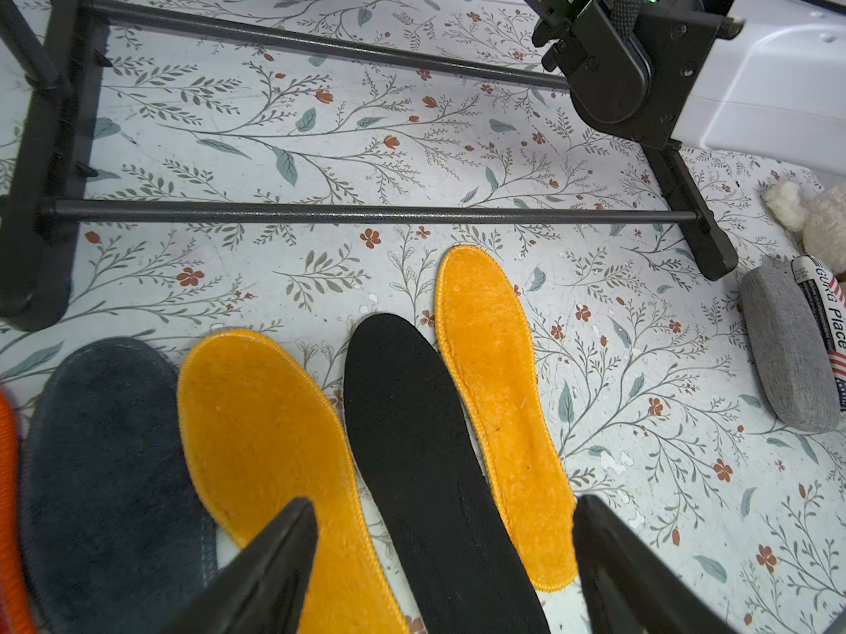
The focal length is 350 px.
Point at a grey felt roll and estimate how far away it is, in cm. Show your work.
Position in the image: (787, 344)
Endpoints: (754, 359), (822, 340)
Apparent span = sqrt((822 - 754)**2 + (359 - 340)**2) = 71 px
Real span ~ 6.7 cm
Depth = focal length * real span / apparent span = 350 * 6.7 / 71 = 33.0 cm
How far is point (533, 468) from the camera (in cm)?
24.6
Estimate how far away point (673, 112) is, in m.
0.202
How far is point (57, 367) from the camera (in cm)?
19.6
